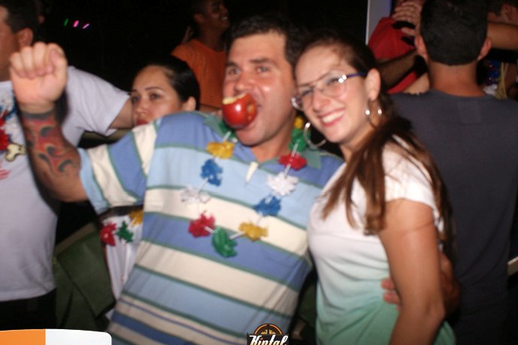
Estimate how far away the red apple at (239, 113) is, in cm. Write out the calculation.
Endpoints: (239, 94), (239, 129)
Real span ≈ 6.4 cm
Span in the image = 129 - 94 = 35 px
Focal length ≈ 590 px
Depth = focal length · real span / span in the image = 590 · 6.4 / 35 = 107.9 cm
